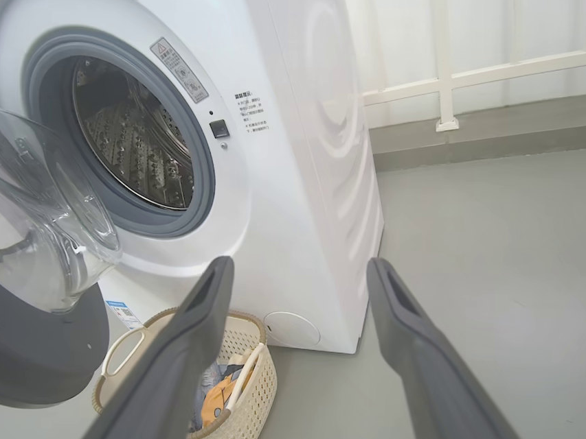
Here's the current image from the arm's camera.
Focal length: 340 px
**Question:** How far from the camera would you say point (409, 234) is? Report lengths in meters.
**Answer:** It's 0.839m away.

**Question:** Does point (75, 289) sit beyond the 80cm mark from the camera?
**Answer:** no

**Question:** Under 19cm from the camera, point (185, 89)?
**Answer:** no

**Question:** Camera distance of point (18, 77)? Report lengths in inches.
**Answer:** Depth: 18.3in.

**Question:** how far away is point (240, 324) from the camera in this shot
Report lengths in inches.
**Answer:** Depth: 23.8in.

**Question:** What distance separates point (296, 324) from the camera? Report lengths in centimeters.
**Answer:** Close to 58.2cm.

